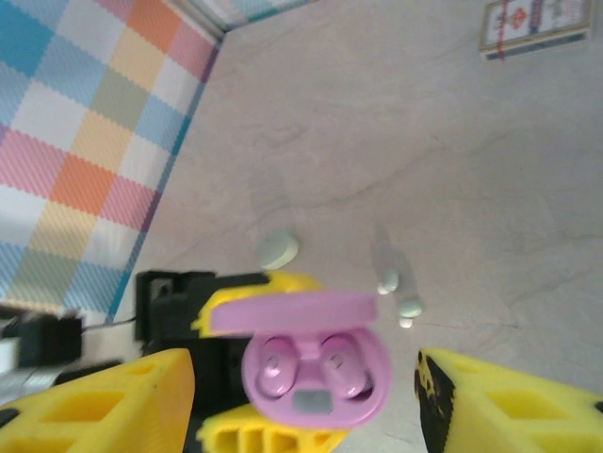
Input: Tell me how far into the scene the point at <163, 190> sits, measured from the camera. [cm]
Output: Approximately 78.1 centimetres.
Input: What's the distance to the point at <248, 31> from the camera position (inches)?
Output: Maybe 28.3 inches.
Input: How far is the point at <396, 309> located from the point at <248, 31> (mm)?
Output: That's roughly 615 millimetres.
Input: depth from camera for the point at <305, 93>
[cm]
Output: Its depth is about 54.7 centimetres.
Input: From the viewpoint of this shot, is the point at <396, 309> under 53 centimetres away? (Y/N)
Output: Y
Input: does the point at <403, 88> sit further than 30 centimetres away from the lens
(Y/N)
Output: Y
